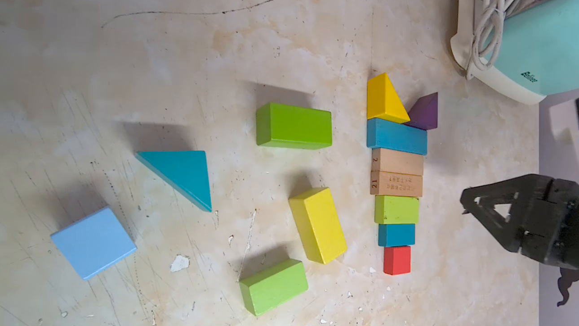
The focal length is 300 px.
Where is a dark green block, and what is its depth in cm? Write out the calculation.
Location: (287, 125)
Endpoints: (256, 123), (331, 128)
Span in the image = √((331 - 256)² + (128 - 123)²) = 75 px
True span ≈ 6.5 cm
Depth = focal length · true span / span in the image = 300 · 6.5 / 75 = 26.0 cm
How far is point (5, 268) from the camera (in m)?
0.17
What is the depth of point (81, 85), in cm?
19.4
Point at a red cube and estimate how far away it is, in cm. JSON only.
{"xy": [398, 255], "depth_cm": 34.8}
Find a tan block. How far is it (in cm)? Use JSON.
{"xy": [389, 183], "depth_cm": 34.0}
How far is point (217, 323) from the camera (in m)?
0.24
